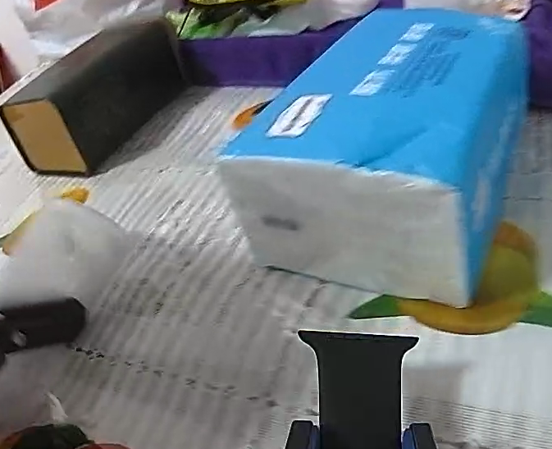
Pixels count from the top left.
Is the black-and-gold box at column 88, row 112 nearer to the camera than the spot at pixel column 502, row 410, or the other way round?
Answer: Should be the spot at pixel column 502, row 410.
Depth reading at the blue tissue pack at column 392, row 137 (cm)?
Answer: Its depth is about 15.7 cm.
